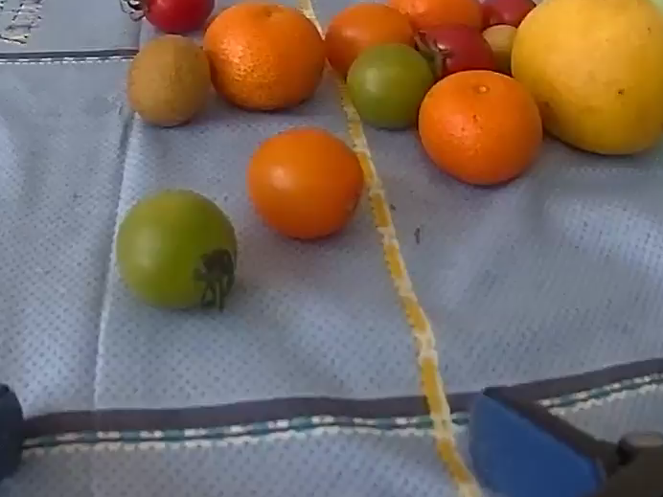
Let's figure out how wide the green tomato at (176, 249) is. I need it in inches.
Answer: 1 inch
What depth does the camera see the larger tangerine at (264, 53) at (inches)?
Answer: 9 inches
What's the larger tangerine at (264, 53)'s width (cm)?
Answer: 4 centimetres
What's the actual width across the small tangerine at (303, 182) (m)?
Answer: 0.03 metres
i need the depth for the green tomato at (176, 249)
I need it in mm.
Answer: 161 millimetres
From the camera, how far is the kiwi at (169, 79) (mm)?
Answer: 219 millimetres
